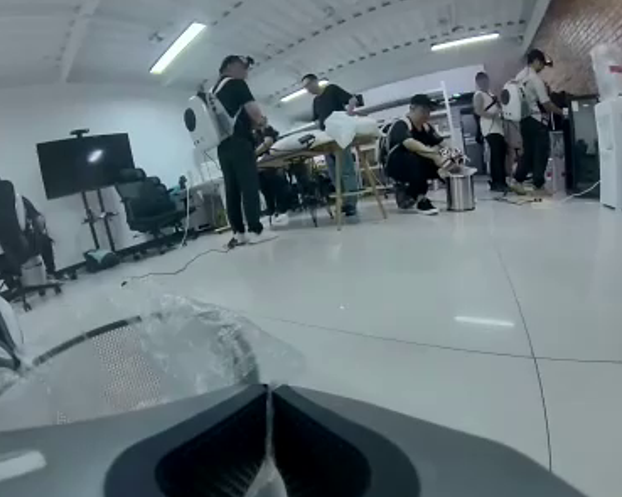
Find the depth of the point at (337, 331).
0.63 meters

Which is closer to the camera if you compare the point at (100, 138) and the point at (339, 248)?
The point at (339, 248)

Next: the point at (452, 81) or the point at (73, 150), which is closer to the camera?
The point at (73, 150)

